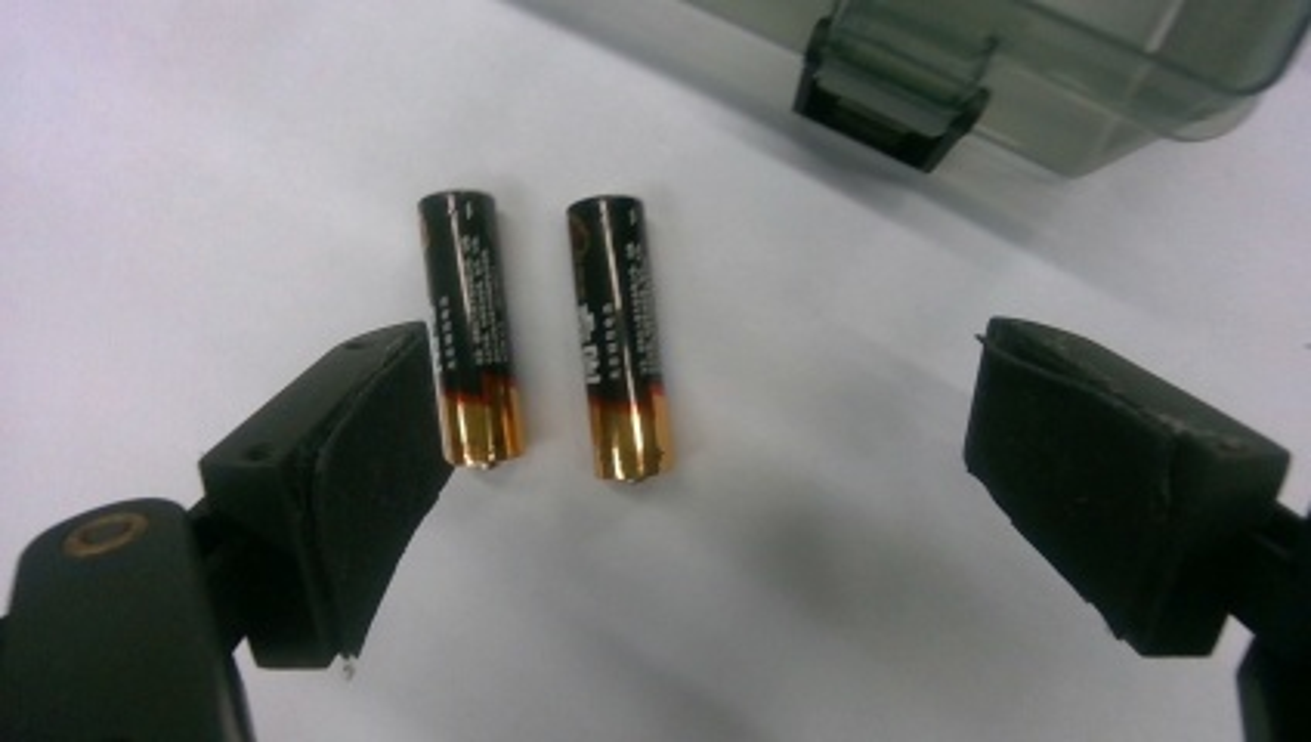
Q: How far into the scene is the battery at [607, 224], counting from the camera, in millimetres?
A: Roughly 116 mm from the viewpoint.
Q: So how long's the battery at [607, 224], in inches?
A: Best guess, 2.0 in.
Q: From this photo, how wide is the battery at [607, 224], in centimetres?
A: About 1.3 cm, judging by the image.
